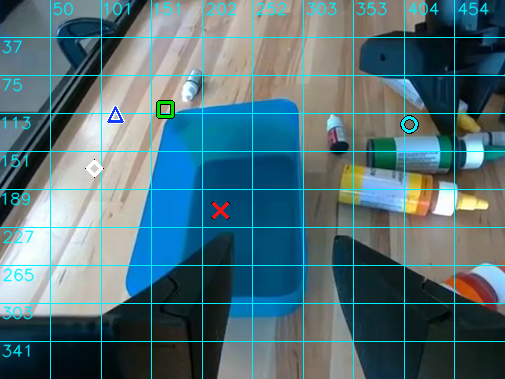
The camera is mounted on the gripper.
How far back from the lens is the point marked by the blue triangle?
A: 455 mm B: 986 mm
A: 455 mm
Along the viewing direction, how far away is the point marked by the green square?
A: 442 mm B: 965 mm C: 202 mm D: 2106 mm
A: 442 mm
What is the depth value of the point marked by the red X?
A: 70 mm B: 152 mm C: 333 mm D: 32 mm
C: 333 mm
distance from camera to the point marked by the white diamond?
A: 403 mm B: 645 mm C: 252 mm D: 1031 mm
A: 403 mm
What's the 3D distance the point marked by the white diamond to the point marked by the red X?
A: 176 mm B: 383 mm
A: 176 mm
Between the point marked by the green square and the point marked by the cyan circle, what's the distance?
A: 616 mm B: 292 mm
B: 292 mm
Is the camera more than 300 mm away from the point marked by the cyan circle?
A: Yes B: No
A: Yes
